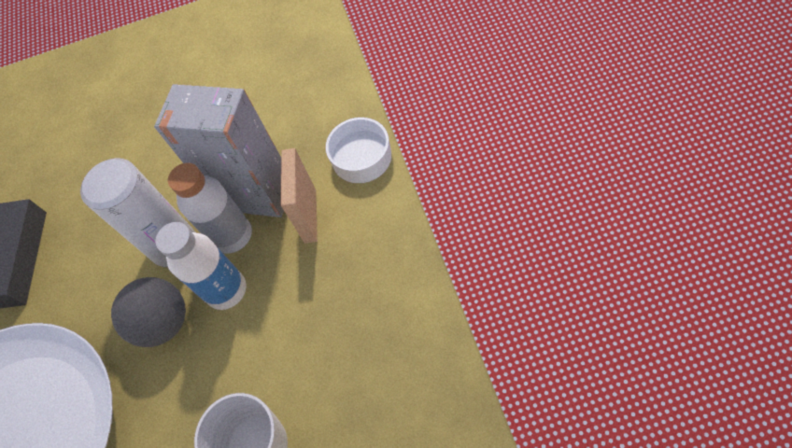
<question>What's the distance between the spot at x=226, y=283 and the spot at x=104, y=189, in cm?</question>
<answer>13.7</answer>
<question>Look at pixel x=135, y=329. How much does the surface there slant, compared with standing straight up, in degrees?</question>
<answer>41</answer>
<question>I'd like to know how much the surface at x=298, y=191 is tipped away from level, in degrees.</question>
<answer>88</answer>
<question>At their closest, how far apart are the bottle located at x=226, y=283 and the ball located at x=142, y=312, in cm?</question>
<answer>1.2</answer>
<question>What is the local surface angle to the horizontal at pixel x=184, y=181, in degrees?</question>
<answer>0</answer>
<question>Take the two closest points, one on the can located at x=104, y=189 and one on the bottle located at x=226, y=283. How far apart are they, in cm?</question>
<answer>3.4</answer>
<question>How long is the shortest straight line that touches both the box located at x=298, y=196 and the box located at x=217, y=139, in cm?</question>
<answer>1.6</answer>
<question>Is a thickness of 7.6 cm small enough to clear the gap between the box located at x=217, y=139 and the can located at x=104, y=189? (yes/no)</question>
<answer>No.</answer>
